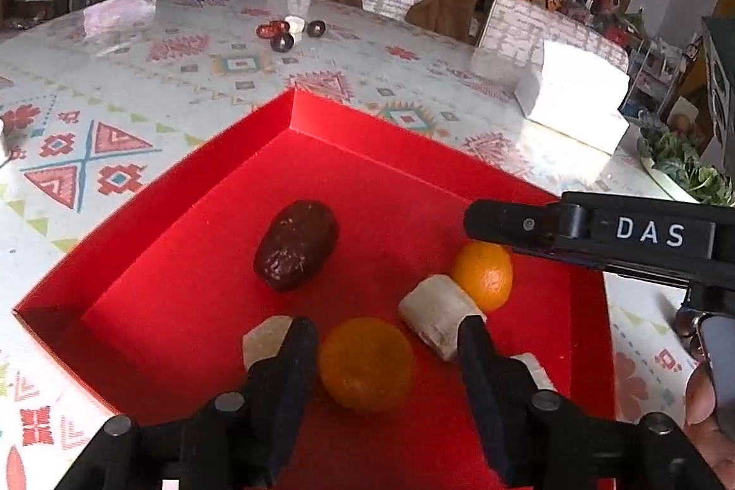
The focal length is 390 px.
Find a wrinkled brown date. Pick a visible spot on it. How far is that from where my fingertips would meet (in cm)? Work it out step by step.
Where the fingertips would meet: at (388, 325), depth ≈ 13.1 cm
Wrinkled brown date: at (300, 238), depth ≈ 17.4 cm
Forward = object depth - fingertip depth = 17.4 - 13.1 = 4.3 cm
Right of the fingertips ≈ -4.0 cm
Down from the fingertips ≈ -2.8 cm
Straight-line distance = sqrt(forward^2 + right^2 + down^2) = sqrt(4.3^2 + (-4.0)^2 + (-2.8)^2) = 6.5 cm
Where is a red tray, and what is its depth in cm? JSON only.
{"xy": [148, 310], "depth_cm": 14.7}
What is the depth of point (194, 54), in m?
0.36
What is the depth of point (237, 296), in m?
0.17
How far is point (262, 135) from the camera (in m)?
0.25
